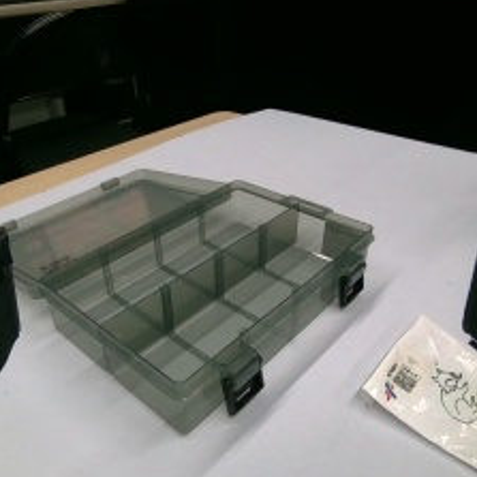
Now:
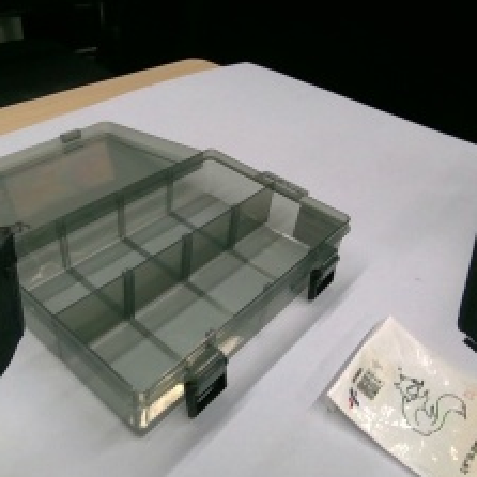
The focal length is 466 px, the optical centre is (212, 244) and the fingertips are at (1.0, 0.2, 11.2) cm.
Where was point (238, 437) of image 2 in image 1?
[278, 432]
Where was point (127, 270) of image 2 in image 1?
[163, 285]
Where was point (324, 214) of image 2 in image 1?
[347, 227]
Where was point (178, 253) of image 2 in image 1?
[212, 273]
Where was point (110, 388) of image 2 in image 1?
[155, 387]
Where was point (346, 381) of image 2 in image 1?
[381, 376]
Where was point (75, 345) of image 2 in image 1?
[124, 353]
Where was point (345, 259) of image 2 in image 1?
[374, 269]
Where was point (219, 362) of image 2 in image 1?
[253, 359]
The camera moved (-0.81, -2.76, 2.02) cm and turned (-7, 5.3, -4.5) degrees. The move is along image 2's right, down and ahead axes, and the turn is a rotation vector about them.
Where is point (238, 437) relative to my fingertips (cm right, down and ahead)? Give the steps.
In image 1: (278, 432)
Lens distortion: small
Corrected for the turn = (278, 432) rotated by (7, -5.3, 4.5) degrees = (221, 370)
Shift in y = 370 − 437 = -67 px
Pixels from centre = 370 − 244 = 126 px
Depth = (focal length × move down − pixels from centre × move ahead) / shift = (466 × (-2.76) − 126 × 2.02) / (-67) = (-1286.16 − 254.52) / (-67) = -1540.68 / (-67) = 23.0 cm
Right of the camera = (x − centre x) × depth / focal length = (238 − 212) × 23.0 / 466 = 1.3 cm
Down from the camera = (y − centre y) × depth / focal length = (437 − 244) × 23.0 / 466 = 9.5 cm
From the fingertips = (right, down, depth) − fingertips = (1.3, 9.5, 23.0) − (1.0, 0.2, 11.2) = (0.3, 9.3, 11.8) cm
Between the fingers? no
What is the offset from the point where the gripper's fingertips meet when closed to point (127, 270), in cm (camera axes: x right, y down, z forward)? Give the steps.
In image 1: (163, 285)
Lens distortion: small
Corrected for the turn = (163, 285) rotated by (7, -5.3, 4.5) degrees = (118, 222)
Shift in y = 222 − 270 = -48 px
Pixels from centre = 222 − 244 = -22 px
Depth = (focal length × move down − pixels from centre × move ahead) / shift = (466 × (-2.76) − (-22) × 2.02) / (-48) = (-1286.16 − (-44.44)) / (-48) = -1241.72 / (-48) = 25.9 cm
Right of the camera = (x − centre x) × depth / focal length = (127 − 212) × 25.9 / 466 = -4.7 cm
Down from the camera = (y − centre y) × depth / focal length = (270 − 244) × 25.9 / 466 = 1.4 cm
From the fingertips = (right, down, depth) − fingertips = (-4.7, 1.4, 25.9) − (1.0, 0.2, 11.2) = (-5.7, 1.2, 14.7) cm
Between the fingers? no
